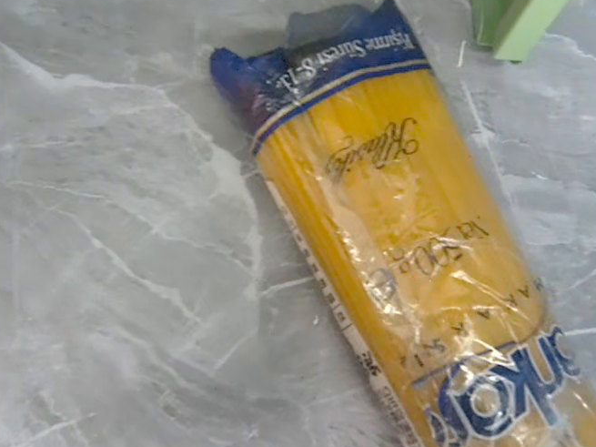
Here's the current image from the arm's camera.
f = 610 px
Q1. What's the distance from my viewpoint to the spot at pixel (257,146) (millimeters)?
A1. Around 201 mm

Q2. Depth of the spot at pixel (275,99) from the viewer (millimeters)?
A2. Around 194 mm

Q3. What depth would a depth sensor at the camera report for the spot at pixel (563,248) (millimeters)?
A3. Around 227 mm

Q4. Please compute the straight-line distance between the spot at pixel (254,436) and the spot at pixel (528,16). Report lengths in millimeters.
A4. Around 160 mm

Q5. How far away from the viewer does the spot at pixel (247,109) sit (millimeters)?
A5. Around 197 mm

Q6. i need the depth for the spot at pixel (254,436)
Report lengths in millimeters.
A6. Around 200 mm

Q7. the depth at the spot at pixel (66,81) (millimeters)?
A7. Around 227 mm

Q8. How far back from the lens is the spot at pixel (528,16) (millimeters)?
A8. Around 203 mm

